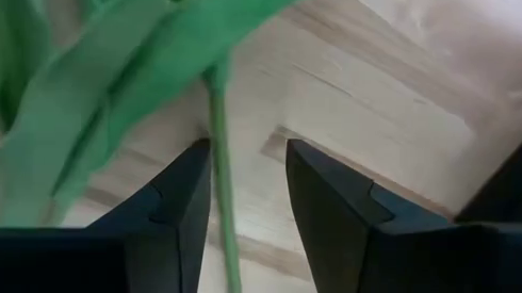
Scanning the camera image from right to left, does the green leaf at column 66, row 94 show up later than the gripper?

Yes.

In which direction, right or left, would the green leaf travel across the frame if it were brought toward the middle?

Right.

